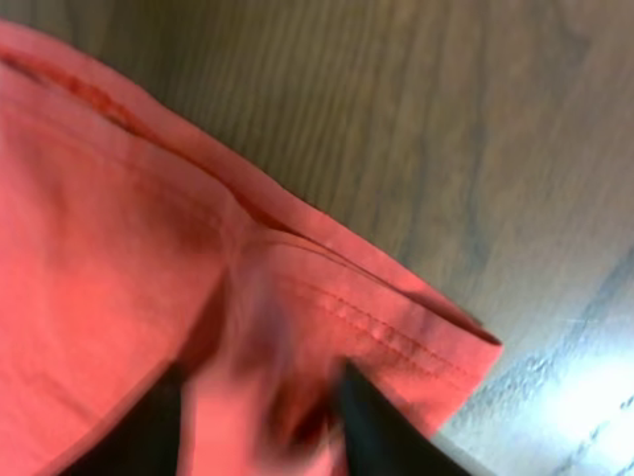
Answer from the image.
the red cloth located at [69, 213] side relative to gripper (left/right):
left
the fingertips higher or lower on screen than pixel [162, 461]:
higher
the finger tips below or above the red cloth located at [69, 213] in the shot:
below
